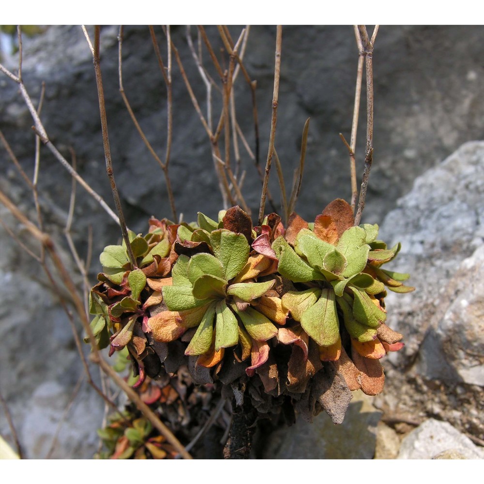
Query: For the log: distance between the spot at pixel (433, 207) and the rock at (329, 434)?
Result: The distance is about 4.1 in.
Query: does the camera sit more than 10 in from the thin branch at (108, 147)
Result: no
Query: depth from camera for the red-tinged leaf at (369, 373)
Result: Somewhere near 6.6 in.
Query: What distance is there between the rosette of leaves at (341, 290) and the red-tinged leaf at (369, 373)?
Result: About 1.1 in.
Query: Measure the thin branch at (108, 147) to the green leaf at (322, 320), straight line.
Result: Around 2.7 in.
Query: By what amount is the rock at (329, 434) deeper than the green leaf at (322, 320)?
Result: Roughly 2.0 in farther from the camera.
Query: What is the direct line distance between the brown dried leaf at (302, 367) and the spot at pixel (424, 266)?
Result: 3.8 in
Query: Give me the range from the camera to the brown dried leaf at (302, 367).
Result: Depth: 6.4 in.
